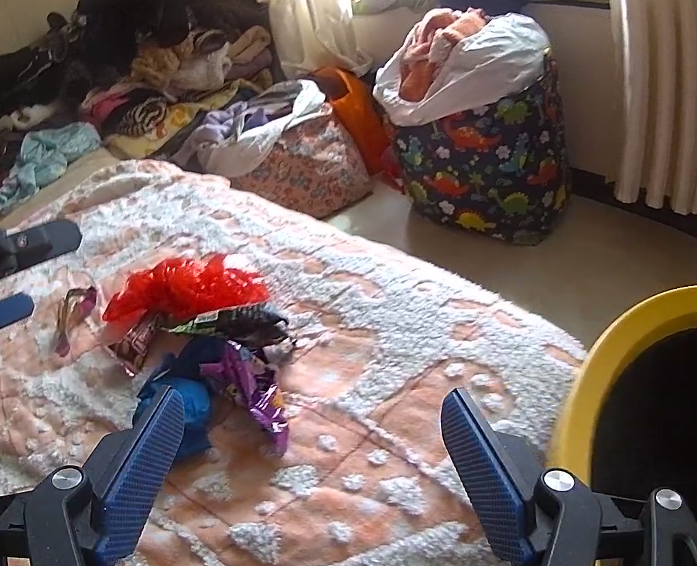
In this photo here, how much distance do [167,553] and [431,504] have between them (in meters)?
0.128

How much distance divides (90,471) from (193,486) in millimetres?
134

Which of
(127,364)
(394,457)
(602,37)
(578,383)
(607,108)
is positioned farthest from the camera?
(607,108)

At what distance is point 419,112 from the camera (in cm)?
95.3

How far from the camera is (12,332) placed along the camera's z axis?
330 millimetres

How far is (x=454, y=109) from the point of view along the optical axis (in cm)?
91.7

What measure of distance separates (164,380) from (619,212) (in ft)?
4.441

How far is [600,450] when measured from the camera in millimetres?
175

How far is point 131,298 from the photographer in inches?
11.35

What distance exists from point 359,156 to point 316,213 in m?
0.282

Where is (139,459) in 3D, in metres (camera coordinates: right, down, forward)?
(-0.047, 0.041, 0.082)

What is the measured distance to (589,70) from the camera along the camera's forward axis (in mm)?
954

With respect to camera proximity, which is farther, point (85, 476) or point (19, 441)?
point (19, 441)

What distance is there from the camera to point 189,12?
1350 mm

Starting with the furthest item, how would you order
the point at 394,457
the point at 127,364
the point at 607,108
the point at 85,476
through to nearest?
the point at 607,108
the point at 127,364
the point at 394,457
the point at 85,476

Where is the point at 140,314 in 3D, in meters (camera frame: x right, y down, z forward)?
(-0.171, 0.026, 0.317)

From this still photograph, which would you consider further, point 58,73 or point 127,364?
point 58,73

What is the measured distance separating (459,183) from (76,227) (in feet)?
3.361

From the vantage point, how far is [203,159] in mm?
1273

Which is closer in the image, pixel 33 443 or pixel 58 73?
pixel 33 443

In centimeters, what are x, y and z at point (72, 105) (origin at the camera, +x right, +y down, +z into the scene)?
(-104.4, -69.5, 125.8)

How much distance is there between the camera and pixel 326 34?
1.430m

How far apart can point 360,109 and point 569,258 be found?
89.8cm
